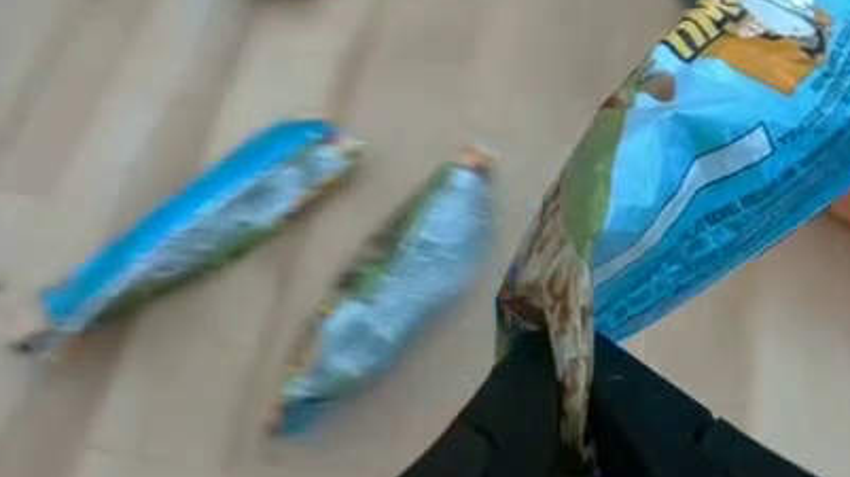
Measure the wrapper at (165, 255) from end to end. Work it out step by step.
Actual size ≈ 12.8 cm
Opposite edges: (37, 351), (335, 130)
Size in pixels = sqrt((335 - 37)^2 + (351 - 130)^2) = 371 px
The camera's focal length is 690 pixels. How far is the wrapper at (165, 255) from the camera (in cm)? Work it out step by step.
Distance from the camera = focal length * actual size / size in pixels = 690 * 12.8 / 371 = 23.8 cm
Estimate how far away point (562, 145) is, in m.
0.302
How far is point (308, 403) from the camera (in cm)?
21.5
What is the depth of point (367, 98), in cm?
29.2
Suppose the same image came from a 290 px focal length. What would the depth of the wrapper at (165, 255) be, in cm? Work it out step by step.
Distance from the camera = focal length * actual size / size in pixels = 290 * 12.8 / 371 = 10.0 cm
